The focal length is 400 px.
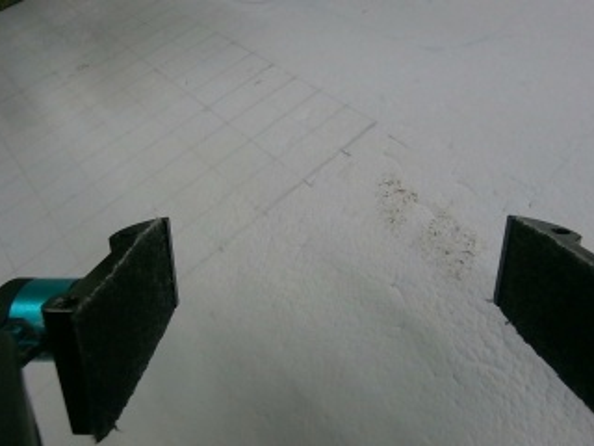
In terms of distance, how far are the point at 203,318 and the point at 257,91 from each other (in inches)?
5.10

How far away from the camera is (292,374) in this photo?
13.2cm

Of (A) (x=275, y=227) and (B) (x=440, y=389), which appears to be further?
(A) (x=275, y=227)

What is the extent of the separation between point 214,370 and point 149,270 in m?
0.064

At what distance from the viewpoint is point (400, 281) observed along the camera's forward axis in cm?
14.5

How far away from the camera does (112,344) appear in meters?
0.071

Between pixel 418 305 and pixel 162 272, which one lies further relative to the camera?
pixel 418 305

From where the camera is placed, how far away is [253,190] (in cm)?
18.0

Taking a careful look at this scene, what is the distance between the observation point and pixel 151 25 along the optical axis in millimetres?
281

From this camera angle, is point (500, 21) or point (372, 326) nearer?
point (372, 326)

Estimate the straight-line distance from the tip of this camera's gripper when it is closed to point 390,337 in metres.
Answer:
0.045

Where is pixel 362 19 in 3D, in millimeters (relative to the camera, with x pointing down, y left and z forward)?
(-125, -40, 247)

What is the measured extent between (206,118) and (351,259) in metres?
0.114

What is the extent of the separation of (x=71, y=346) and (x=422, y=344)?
4.13 inches

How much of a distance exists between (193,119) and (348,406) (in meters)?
0.159

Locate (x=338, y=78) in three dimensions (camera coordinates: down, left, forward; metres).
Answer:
(-0.077, -0.022, 0.216)

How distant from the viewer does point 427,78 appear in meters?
0.206

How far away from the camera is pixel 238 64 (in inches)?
9.37

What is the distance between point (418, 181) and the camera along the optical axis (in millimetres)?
170

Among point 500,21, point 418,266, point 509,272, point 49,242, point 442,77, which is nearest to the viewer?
point 509,272

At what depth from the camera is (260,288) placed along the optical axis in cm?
15.1

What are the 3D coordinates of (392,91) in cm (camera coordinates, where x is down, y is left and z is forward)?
(-6.6, -4.8, 20.5)

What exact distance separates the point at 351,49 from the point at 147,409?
205 millimetres

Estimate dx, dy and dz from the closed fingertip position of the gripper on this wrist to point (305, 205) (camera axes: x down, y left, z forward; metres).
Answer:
(-0.014, 0.004, 0.059)

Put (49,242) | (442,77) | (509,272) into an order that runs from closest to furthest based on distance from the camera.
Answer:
(509,272), (49,242), (442,77)

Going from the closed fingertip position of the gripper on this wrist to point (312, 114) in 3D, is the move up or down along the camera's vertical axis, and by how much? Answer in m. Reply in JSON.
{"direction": "up", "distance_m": 0.061}

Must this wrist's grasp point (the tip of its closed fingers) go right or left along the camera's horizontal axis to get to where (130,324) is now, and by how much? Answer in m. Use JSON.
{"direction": "left", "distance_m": 0.040}
